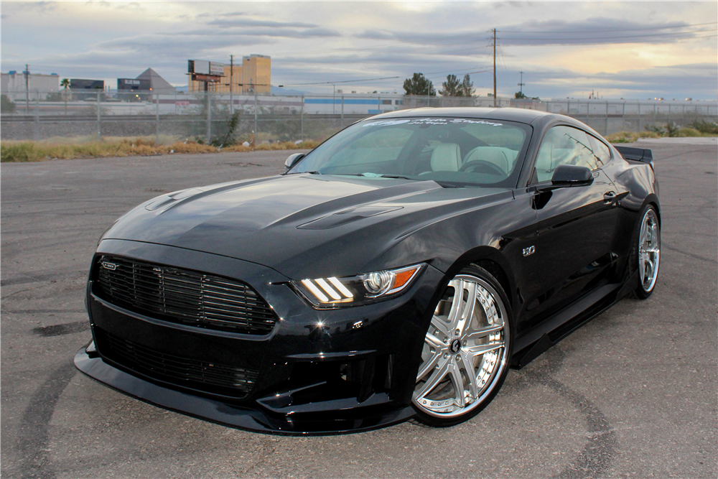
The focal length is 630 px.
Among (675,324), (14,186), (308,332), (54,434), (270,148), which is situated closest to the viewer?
(308,332)

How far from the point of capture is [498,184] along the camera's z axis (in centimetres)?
365

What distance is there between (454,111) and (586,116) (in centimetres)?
4112

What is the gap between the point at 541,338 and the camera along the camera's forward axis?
3475mm

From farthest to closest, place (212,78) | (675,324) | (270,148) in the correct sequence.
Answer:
(212,78) → (270,148) → (675,324)

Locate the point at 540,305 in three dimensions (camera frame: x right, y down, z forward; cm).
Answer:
(102, 37, 354)

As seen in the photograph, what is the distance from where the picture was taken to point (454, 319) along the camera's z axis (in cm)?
289

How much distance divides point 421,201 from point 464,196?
0.28 m

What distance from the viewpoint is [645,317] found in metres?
4.63

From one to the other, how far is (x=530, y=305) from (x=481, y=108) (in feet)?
5.88

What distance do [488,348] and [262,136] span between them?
2482 cm

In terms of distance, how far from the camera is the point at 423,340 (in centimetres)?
262

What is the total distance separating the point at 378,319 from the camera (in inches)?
96.8

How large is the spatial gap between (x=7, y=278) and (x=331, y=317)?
13.5 ft

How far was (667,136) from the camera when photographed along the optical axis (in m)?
38.5

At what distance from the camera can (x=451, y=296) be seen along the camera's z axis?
9.45 feet

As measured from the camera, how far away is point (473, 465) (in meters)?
2.60

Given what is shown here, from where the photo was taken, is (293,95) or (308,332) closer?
(308,332)

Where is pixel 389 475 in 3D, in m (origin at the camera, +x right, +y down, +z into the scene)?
(0.12, 0.95, 2.53)

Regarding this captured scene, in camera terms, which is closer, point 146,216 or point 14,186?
point 146,216

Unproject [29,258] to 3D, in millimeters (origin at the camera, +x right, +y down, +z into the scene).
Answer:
(-3203, 181, 6074)

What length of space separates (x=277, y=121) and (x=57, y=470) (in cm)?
2604

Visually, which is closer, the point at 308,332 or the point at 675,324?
the point at 308,332
